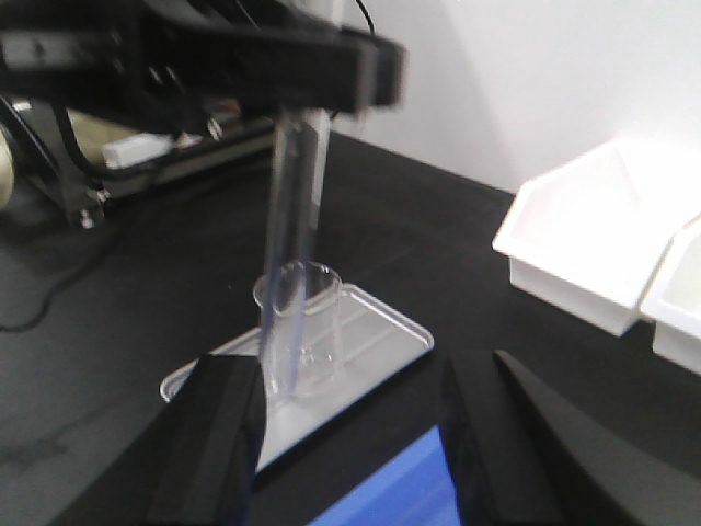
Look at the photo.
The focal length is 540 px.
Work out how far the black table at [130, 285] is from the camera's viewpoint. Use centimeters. 69.4 cm from the camera.
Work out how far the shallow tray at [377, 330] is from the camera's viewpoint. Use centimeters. 59.0 cm from the camera.
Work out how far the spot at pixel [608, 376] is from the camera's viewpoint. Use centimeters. 52.1 cm from the camera.
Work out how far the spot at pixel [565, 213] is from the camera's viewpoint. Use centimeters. 63.2 cm from the camera.
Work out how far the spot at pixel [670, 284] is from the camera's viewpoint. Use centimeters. 48.9 cm from the camera.
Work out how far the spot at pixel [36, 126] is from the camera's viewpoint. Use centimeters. 74.3 cm from the camera.
